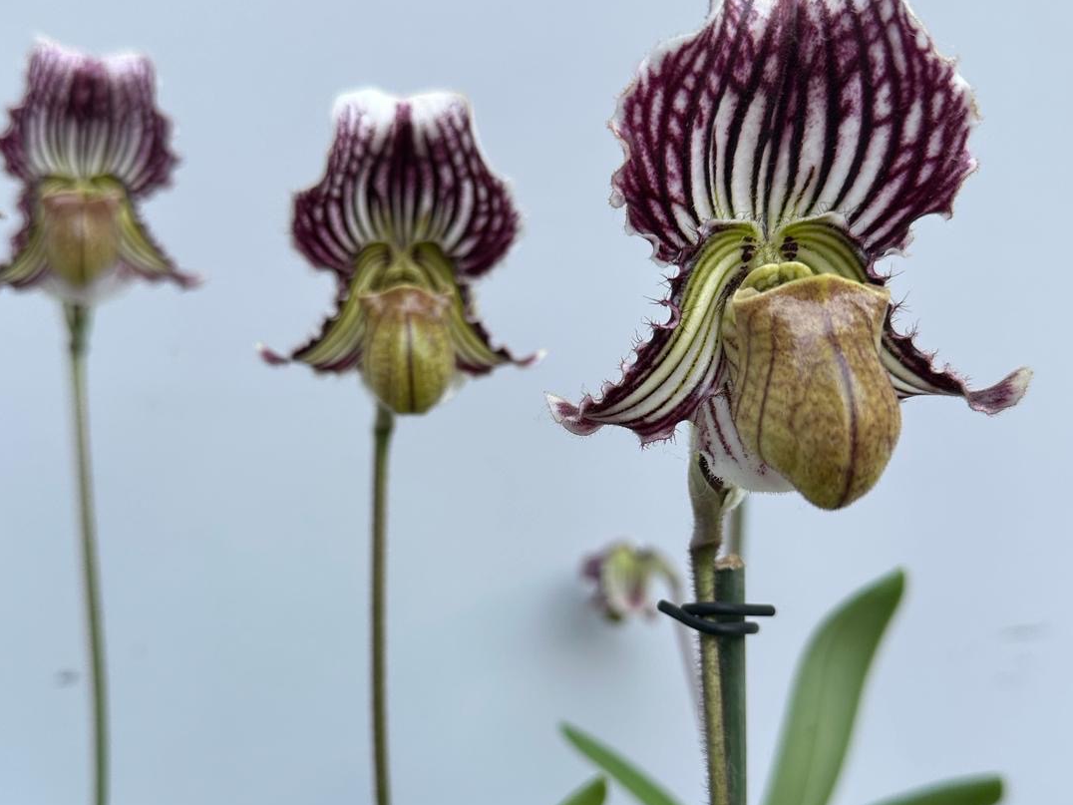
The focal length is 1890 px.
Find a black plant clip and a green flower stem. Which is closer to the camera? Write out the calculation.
Black plant clip: pixel (719, 616), depth ~ 26.6 cm
Green flower stem: pixel (380, 730), depth ~ 34.2 cm
Comparison: 26.6 < 34.2
Closer: black plant clip
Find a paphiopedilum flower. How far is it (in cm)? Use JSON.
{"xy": [786, 222], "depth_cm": 27.2}
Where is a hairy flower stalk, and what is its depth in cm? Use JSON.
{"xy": [398, 336], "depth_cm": 33.1}
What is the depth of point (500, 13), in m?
0.499
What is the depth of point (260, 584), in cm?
50.2
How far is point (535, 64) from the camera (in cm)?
50.2
